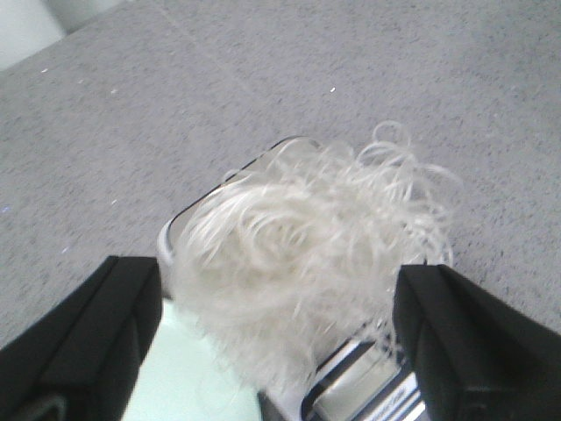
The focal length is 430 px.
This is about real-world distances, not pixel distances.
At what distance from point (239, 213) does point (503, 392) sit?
0.595ft

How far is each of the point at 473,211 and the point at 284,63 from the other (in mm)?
221

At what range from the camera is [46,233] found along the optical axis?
345 mm

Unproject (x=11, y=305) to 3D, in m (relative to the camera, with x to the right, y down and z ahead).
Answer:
(-0.198, 0.084, 0.318)

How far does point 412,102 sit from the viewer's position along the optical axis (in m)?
0.392

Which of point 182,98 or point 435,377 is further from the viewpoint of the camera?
point 182,98

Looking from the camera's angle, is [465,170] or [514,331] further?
[465,170]

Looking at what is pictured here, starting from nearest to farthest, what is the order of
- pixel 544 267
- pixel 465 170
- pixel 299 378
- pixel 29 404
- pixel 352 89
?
pixel 29 404
pixel 299 378
pixel 544 267
pixel 465 170
pixel 352 89

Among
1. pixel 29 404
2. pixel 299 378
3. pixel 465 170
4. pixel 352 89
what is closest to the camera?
pixel 29 404

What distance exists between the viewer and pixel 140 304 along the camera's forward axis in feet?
0.301

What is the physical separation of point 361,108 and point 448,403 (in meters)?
0.339

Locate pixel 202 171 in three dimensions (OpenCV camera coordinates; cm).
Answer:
(-6.7, -1.7, 36.7)

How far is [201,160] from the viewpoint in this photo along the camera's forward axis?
1.222ft

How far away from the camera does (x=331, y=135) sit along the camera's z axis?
1.243 feet

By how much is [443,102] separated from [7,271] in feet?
1.269

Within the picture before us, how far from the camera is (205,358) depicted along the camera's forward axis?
289 mm

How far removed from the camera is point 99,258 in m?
0.333

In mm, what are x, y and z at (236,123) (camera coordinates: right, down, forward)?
(-41, -62, 390)

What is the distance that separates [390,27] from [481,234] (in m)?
0.231

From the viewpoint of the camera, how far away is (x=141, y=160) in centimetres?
37.5

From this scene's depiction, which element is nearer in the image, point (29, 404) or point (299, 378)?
point (29, 404)

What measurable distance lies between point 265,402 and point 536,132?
1.013 ft

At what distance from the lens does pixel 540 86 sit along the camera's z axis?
394 mm
